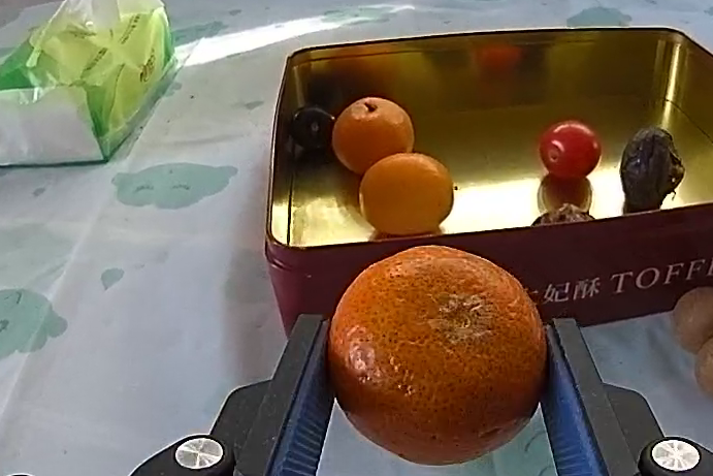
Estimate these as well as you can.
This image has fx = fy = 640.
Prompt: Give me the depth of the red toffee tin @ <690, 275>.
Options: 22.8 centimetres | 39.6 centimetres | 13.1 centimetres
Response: 22.8 centimetres

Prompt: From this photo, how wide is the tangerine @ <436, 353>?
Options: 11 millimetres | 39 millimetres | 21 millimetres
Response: 39 millimetres

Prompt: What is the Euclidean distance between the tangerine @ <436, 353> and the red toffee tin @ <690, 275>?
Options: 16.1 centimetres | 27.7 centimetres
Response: 16.1 centimetres

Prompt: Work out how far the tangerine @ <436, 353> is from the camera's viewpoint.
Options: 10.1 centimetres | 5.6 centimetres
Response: 10.1 centimetres

